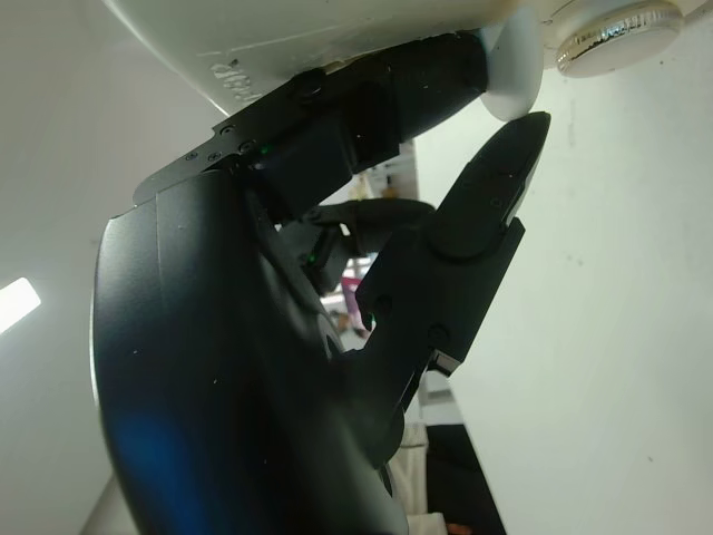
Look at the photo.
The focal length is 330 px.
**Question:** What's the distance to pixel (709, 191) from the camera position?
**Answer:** 9.3 cm.

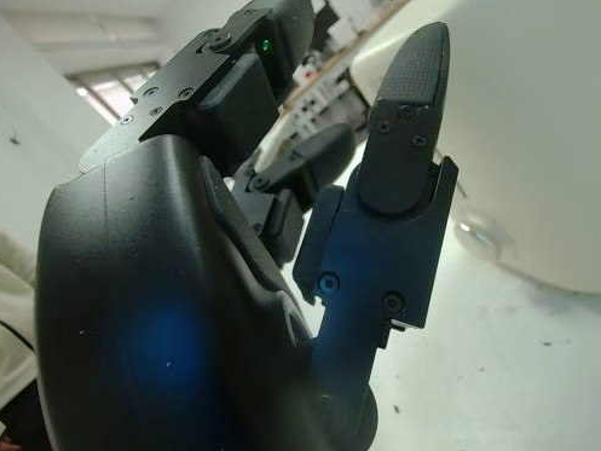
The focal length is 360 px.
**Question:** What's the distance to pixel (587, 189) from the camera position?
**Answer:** 15.4 cm.

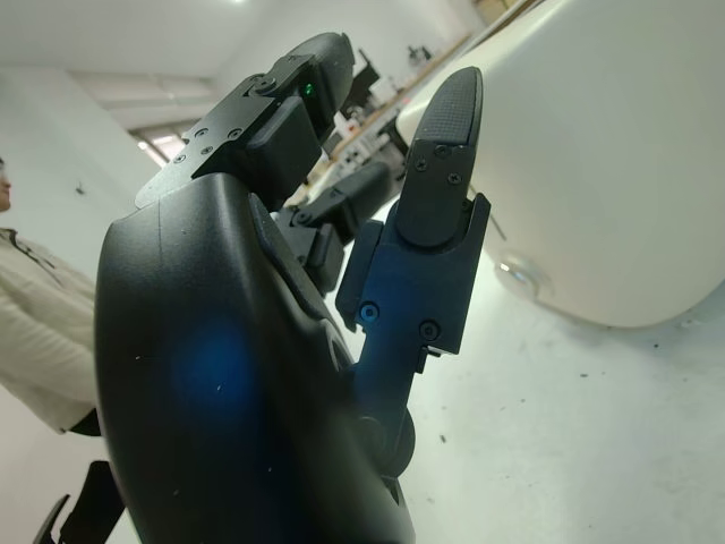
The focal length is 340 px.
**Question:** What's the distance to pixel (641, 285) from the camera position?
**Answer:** 16.9 cm.

